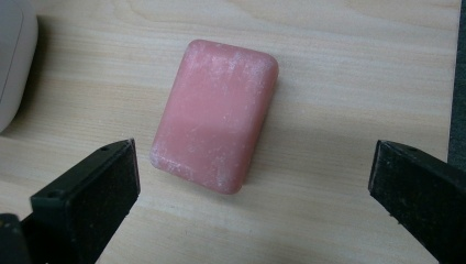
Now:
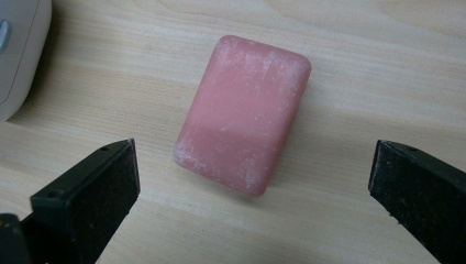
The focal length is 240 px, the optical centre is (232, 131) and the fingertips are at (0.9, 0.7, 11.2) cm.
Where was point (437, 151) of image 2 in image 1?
[410, 139]
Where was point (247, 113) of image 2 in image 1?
[216, 112]
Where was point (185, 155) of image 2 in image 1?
[159, 157]
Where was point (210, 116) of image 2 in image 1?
[181, 117]
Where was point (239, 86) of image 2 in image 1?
[207, 87]
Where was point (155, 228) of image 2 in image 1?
[140, 231]
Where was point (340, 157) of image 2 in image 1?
[315, 152]
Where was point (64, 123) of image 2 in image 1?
[53, 134]
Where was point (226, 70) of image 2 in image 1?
[195, 73]
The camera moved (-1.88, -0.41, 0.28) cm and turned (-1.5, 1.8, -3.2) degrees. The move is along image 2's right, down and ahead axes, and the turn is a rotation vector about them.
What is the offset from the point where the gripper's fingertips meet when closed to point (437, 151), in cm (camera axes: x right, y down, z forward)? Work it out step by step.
In image 1: (410, 139)
Lens distortion: small
Corrected for the turn = (410, 139) rotated by (1.5, -1.8, 3.2) degrees = (398, 142)
Parallax in x = 398 − 437 = -39 px
Pixels from centre = 398 − 232 = 166 px
Depth = (focal length × move right − pixels from centre × move ahead) ÷ parallax = (240 × (-1.88) − 166 × 0.28) ÷ (-39) = (-451.2 − 46.48) ÷ (-39) = -497.68 ÷ (-39) = 12.8 cm
Right of the camera ≈ 11.1 cm
Down from the camera ≈ 1.1 cm
Offset = (right, down, depth) − fingertips = (11.1, 1.1, 12.8) − (0.9, 0.7, 11.2) = (10.2, 0.4, 1.6) cm
Would closing now pinch that exact spot? no
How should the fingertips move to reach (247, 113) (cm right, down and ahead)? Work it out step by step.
In image 1: (216, 112)
Lens distortion: small
Corrected for the turn = (216, 112) rotated by (1.5, -1.8, 3.2) degrees = (210, 105)
Parallax in x = 210 − 247 = -37 px
Pixels from centre = 210 − 232 = -22 px
Depth = (focal length × move right − pixels from centre × move ahead) ÷ parallax = (240 × (-1.88) − (-22) × 0.28) ÷ (-37) = (-451.2 − (-6.16)) ÷ (-37) = -445.04 ÷ (-37) = 12.0 cm
Right of the camera = (x − centre x) × depth ÷ focal length = (247 − 232) × 12.0 ÷ 240 = 0.8 cm
Down from the camera = (y − centre y) × depth ÷ focal length = (113 − 131) × 12.0 ÷ 240 = -0.9 cm
Offset = (right, down, depth) − fingertips = (0.8, -0.9, 12.0) − (0.9, 0.7, 11.2) = (-0.1, -1.6, 0.8) cm
Would closing now pinch that exact spot? maybe
